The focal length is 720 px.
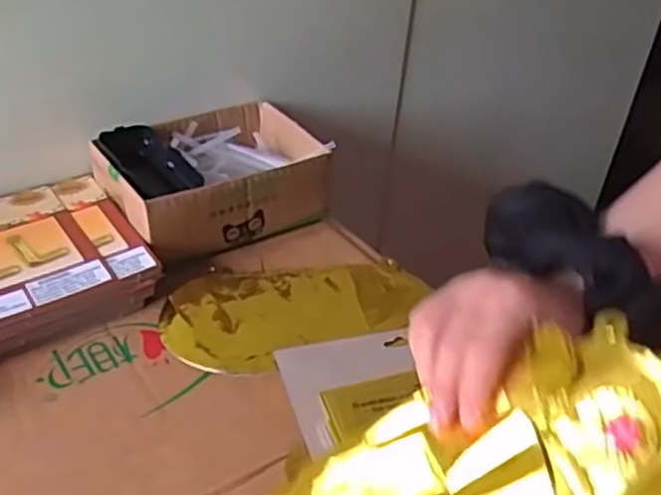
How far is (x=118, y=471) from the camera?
0.451 metres

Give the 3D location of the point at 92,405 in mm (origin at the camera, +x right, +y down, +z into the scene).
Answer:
(-165, 109, 494)

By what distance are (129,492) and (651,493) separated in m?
0.295

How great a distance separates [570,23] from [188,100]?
62.3cm

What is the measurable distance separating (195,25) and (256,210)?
24.8 centimetres

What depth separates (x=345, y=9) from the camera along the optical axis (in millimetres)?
782

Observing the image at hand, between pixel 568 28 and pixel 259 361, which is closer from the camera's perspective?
pixel 259 361

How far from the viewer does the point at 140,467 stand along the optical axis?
455 millimetres

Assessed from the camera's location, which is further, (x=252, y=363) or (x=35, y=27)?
(x=35, y=27)

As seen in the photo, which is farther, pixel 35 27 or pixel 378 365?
pixel 35 27

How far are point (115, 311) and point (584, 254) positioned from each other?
0.358 m

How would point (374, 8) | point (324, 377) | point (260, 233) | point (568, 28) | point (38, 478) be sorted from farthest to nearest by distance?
1. point (568, 28)
2. point (374, 8)
3. point (260, 233)
4. point (324, 377)
5. point (38, 478)

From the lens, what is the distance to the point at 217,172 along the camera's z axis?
0.657m

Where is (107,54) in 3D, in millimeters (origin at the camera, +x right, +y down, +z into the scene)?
(-228, -197, 730)

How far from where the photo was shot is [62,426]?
1.564 ft

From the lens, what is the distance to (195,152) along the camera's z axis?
2.264ft

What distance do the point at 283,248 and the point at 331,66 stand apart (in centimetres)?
25.3

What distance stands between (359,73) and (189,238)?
1.015ft

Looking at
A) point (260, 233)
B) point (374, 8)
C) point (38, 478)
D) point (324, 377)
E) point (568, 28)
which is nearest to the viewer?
point (38, 478)

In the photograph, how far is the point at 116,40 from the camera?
73.1 cm

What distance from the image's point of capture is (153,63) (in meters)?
0.756

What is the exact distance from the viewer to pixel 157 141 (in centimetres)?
68.0

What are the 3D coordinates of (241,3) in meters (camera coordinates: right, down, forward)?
(-0.095, -0.260, 0.765)
